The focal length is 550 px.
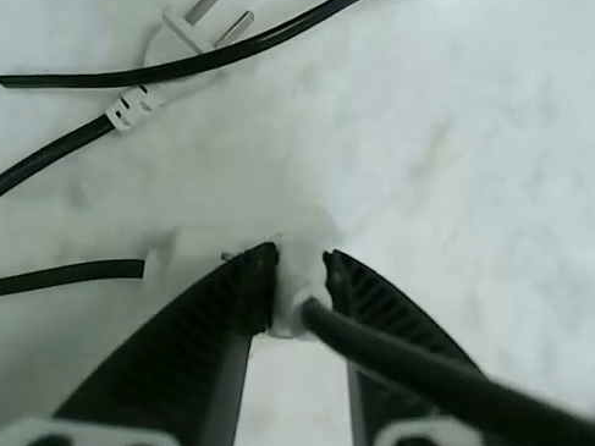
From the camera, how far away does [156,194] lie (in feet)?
0.55

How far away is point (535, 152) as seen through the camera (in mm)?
167

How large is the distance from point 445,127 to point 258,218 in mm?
64

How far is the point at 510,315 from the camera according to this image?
0.16m

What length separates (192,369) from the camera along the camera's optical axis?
9.4cm

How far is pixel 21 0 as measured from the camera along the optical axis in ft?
0.57

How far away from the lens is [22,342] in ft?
0.54

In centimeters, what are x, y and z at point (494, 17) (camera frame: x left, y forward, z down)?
(-6.2, 17.1, -6.5)

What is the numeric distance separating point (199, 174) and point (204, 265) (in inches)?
1.11

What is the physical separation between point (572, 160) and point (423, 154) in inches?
1.77

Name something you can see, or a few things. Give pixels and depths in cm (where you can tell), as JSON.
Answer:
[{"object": "white plug", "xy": [288, 292]}, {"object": "desk", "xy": [508, 148], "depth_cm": 16.7}]

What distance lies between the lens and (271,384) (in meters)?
0.16

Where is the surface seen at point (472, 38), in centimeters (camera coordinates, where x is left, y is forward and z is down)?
(-5.5, 17.0, -5.8)

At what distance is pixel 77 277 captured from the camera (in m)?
0.16

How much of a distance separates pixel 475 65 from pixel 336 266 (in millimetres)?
88
